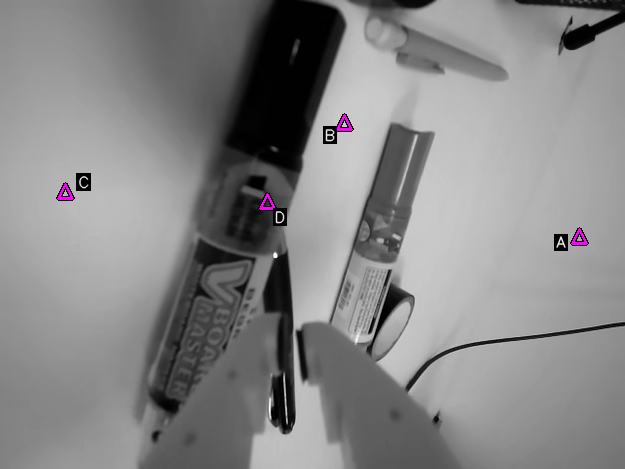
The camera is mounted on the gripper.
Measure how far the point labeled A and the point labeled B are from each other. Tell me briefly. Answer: About 0.541 meters, straight-line.
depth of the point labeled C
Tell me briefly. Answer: About 0.062 meters.
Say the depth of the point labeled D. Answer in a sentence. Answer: It's 0.076 meters away.
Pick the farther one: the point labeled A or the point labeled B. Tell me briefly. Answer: The point labeled A, I'd say.
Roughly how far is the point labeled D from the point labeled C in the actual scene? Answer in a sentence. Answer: They're about 0.038 meters apart.
